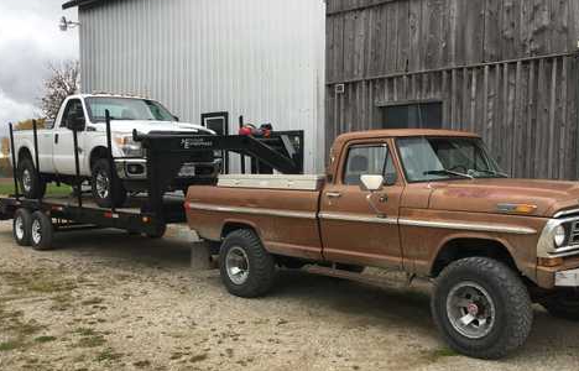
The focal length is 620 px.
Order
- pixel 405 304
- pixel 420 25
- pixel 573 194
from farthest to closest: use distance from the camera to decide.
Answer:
1. pixel 420 25
2. pixel 405 304
3. pixel 573 194

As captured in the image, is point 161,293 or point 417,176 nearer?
point 417,176

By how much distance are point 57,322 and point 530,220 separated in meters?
4.88

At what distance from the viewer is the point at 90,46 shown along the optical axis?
62.9 ft

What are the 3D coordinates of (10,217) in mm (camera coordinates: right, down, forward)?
(-5770, 655, 12890)

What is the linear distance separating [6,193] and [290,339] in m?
23.1

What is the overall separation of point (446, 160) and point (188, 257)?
5.84 meters

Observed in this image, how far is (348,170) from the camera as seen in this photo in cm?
662

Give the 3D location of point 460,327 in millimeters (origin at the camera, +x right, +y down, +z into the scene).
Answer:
(1504, 1243, 5350)

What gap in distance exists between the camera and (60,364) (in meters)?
5.30

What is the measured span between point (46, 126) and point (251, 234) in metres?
6.25

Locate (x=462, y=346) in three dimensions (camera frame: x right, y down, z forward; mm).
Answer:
(1504, 1407, 5308)

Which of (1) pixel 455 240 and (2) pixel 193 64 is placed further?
(2) pixel 193 64

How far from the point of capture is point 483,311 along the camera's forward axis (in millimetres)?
5318

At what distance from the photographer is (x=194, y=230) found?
8272 mm

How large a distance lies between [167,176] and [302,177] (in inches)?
105

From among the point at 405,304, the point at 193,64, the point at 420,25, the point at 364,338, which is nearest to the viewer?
the point at 364,338

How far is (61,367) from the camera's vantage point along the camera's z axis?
520cm

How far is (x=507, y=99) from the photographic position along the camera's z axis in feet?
33.8

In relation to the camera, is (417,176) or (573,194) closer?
(573,194)

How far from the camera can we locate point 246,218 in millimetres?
7516

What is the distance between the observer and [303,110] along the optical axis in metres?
13.4

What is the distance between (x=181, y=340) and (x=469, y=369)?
8.77 ft
